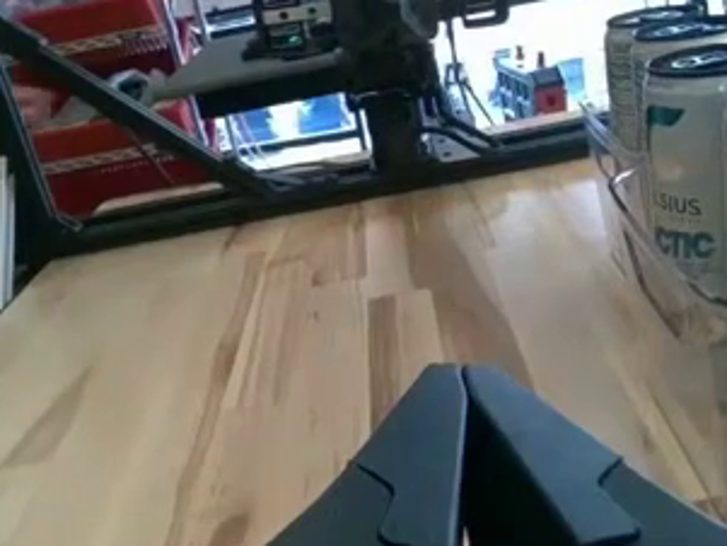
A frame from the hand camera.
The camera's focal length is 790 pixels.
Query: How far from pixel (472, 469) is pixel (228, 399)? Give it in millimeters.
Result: about 396 millimeters
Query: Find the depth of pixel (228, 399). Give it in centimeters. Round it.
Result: about 47 centimeters
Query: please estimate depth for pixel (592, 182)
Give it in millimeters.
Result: about 675 millimeters
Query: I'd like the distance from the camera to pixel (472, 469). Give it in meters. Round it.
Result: about 0.08 meters
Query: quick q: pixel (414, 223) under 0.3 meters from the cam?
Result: no
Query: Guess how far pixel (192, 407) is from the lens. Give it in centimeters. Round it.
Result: about 47 centimeters
